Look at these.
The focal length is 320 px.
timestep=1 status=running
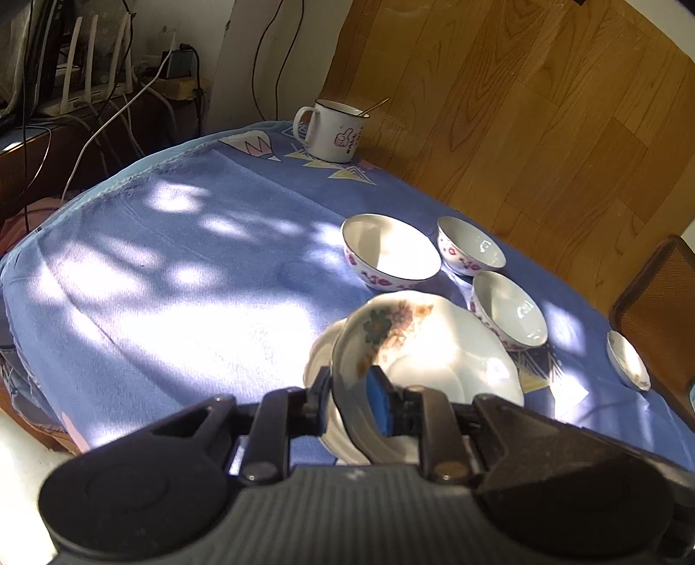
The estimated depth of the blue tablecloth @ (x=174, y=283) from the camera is 220 millimetres.
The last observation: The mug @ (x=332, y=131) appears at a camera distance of 442 millimetres.
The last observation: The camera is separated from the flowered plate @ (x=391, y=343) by 183 millimetres.
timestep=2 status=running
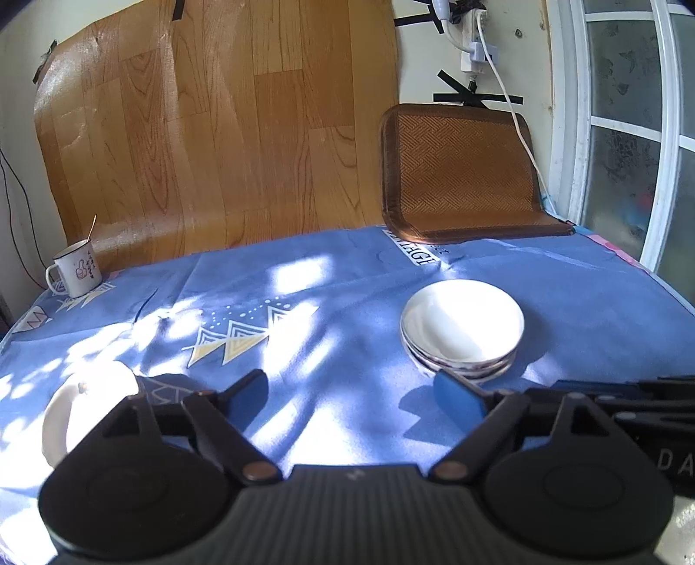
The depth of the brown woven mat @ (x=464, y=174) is 601 millimetres.
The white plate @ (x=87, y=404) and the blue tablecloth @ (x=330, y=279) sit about 317 millimetres from each other.
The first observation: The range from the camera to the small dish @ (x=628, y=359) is 379 millimetres.
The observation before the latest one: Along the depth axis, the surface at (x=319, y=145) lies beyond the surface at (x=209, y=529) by 419 millimetres.
